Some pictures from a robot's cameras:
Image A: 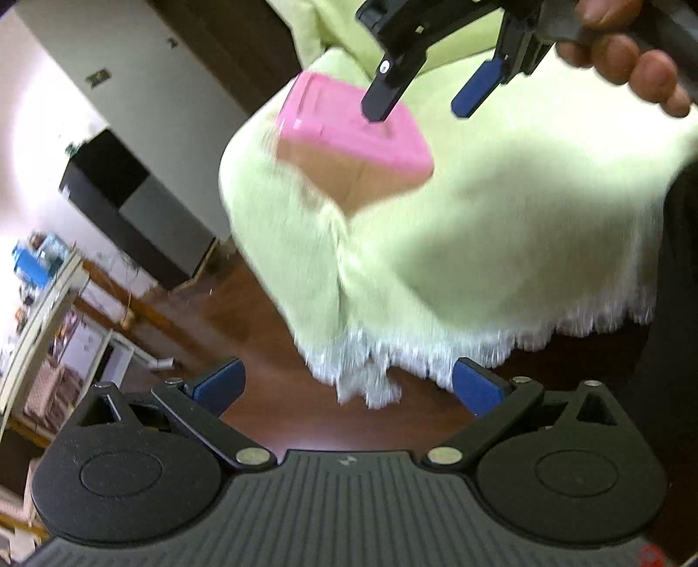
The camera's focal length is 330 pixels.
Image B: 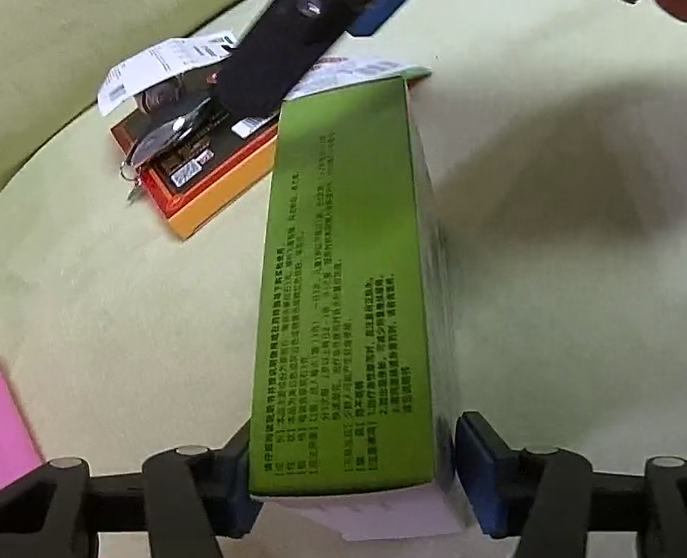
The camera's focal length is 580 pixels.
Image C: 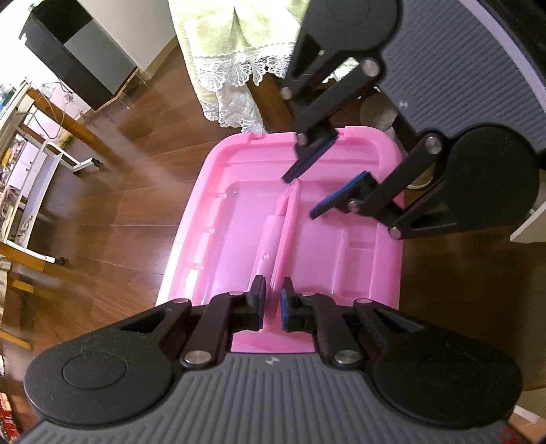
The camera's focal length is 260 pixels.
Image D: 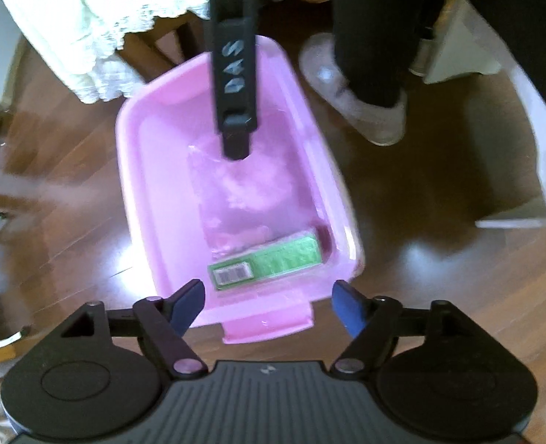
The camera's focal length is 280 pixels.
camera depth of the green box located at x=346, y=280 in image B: 4.8 inches.
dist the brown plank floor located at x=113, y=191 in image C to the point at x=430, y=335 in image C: 45.2 inches.
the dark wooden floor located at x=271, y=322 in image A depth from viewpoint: 42.8 inches.
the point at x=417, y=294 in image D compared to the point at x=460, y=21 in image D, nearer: The point at x=460, y=21 in image D.
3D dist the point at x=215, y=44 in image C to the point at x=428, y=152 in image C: 12.7 inches.
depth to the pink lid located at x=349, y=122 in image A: 14.3 inches.
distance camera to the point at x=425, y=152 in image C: 3.6 inches.
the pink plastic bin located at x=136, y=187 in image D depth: 9.2 inches.
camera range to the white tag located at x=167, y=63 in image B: 13.6 inches.
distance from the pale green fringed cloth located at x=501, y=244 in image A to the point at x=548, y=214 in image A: 2.2 inches.
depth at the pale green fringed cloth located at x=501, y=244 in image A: 11.1 inches.
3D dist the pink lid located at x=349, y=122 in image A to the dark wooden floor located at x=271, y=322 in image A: 33.1 inches.
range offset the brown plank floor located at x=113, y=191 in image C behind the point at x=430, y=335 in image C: 34.0 inches.
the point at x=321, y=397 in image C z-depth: 1.8 inches.
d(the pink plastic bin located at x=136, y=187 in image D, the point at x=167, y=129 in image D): 3.8 inches.
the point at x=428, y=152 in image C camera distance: 3.6 inches.
